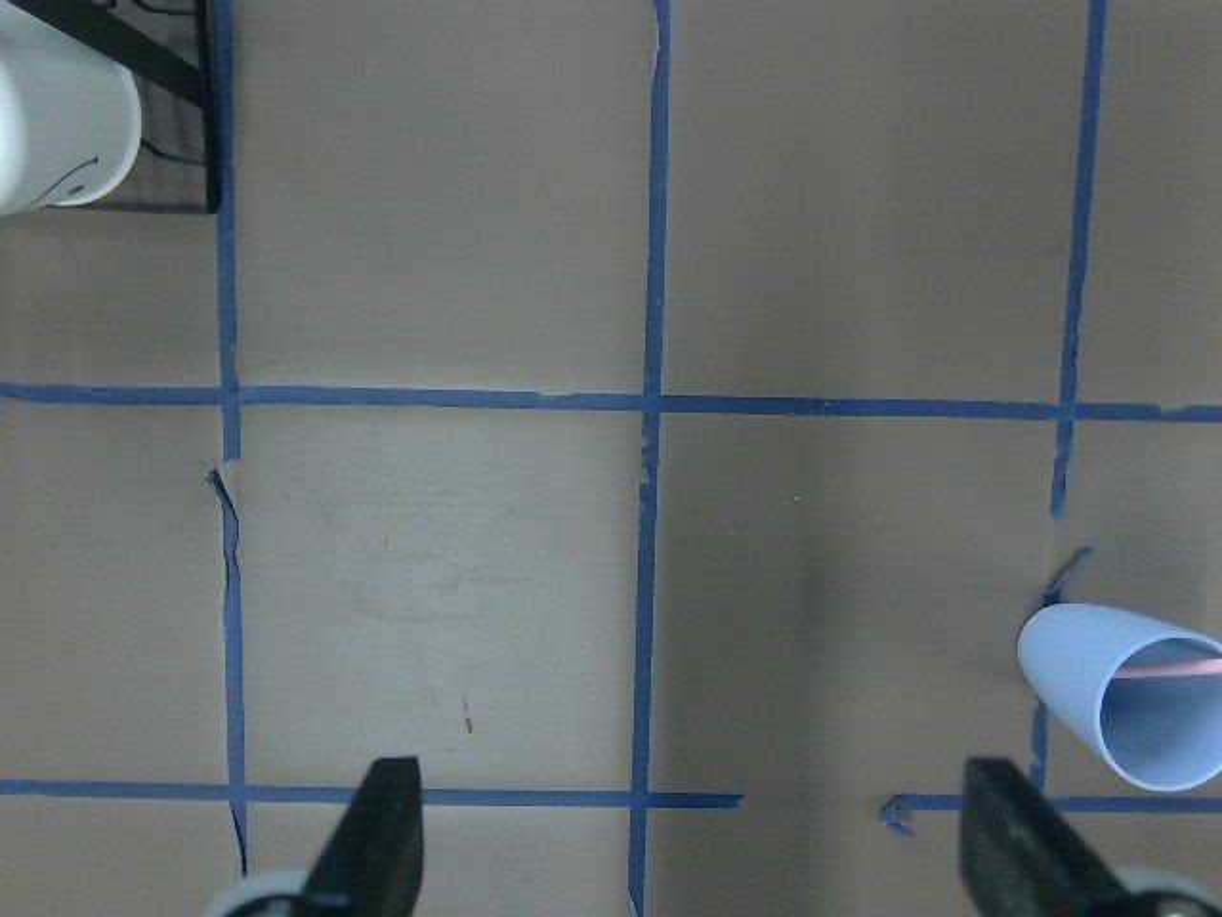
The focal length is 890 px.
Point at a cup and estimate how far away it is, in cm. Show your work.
Location: (1156, 726)
Opposite edges: (1119, 610), (1119, 774)
Size in pixels = 774 - 610 = 164 px
Real size: about 8.4 cm
Distance = focal length * real size / size in pixels = 890 * 8.4 / 164 = 45.6 cm
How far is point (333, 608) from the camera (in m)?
0.52
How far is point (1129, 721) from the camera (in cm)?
48.7
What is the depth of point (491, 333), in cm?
50.5
